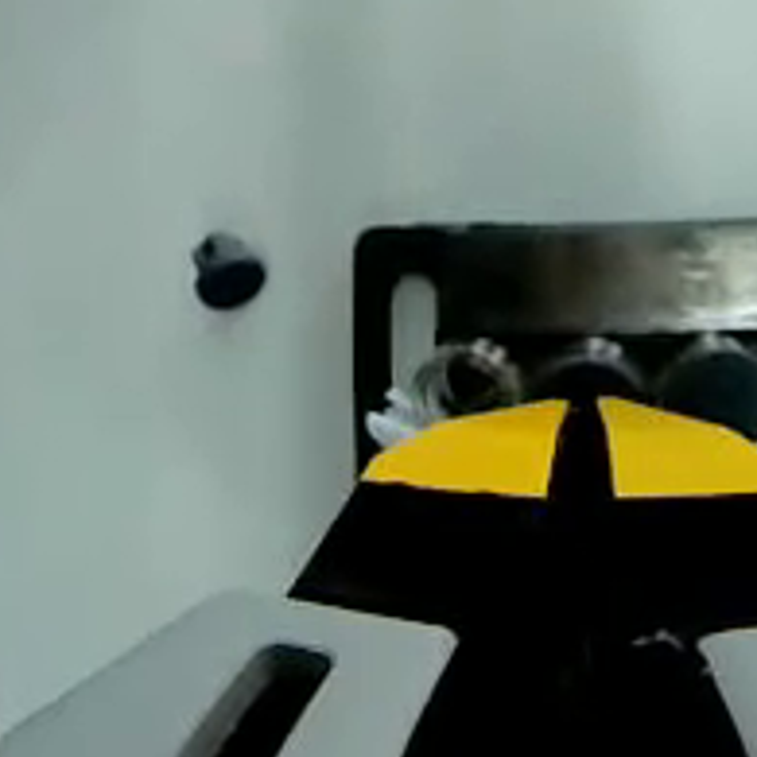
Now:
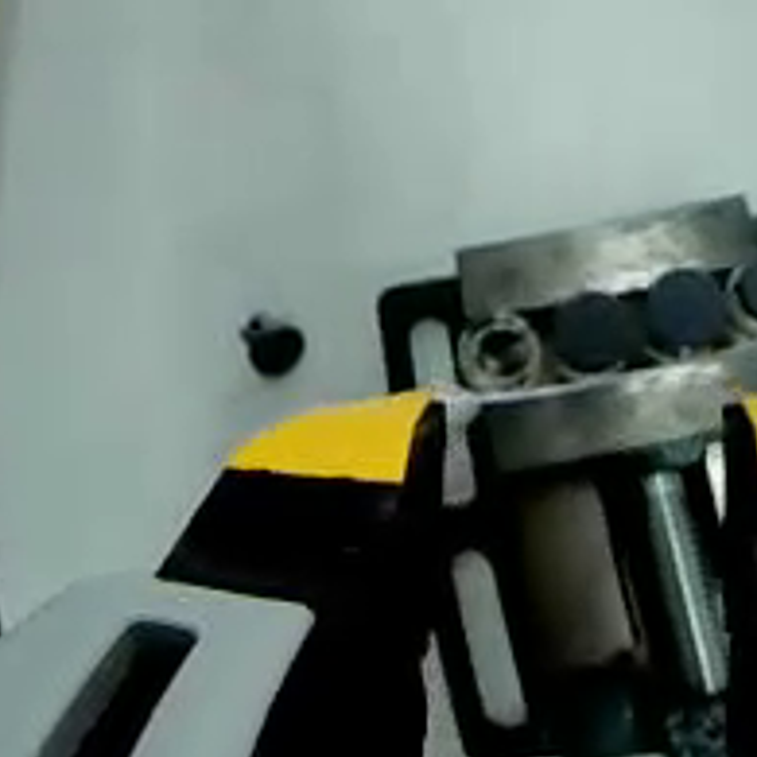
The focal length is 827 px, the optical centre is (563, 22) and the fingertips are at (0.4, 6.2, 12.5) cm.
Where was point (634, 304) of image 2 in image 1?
[661, 363]
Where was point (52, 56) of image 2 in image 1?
out of view
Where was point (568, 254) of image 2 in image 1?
[592, 267]
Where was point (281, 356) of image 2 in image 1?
[239, 290]
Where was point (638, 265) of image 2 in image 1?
[680, 303]
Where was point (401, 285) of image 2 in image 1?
[388, 227]
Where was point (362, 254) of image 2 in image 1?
[352, 190]
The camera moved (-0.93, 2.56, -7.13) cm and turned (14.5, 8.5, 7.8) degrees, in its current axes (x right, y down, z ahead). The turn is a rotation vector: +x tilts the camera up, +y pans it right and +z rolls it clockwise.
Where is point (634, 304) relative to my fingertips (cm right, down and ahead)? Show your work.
Match in image 1: (661, 363)
Lens distortion: significant, but it mostly cancels in the depth
With the camera's turn undone = (661, 363) rotated by (-14.5, -8.5, -7.8) degrees = (610, 625)
Disparity in y = 625 - 304 = 321 px
Pixels from centre = 625 - 22 = 603 px
Depth = (focal length · move down - pixels from centre · move ahead) / disparity = (827 · 2.56 - 603 · (-7.13)) / 321 = (2117.12 - (-4299.39)) / 321 = 6416.51 / 321 = 20.0 cm
Right of the camera ≈ 1.8 cm
Down from the camera ≈ 7.1 cm
Offset = (right, down, depth) - fingertips = (1.8, 7.1, 20.0) - (0.4, 6.2, 12.5) = (1.4, 0.9, 7.5) cm
Between the fingers? no
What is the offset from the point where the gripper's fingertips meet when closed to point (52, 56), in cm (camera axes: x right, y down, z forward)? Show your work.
Match in image 1: out of view, so can't triangulate
Estimated depth ≈ 28.7 cm
Right of the camera ≈ -20.6 cm
Down from the camera ≈ 1.4 cm
Offset = (right, down, depth) - fingertips = (-20.6, 1.4, 28.7) - (0.4, 6.2, 12.5) = (-21.0, -4.8, 16.2) cm
Between the fingers? no
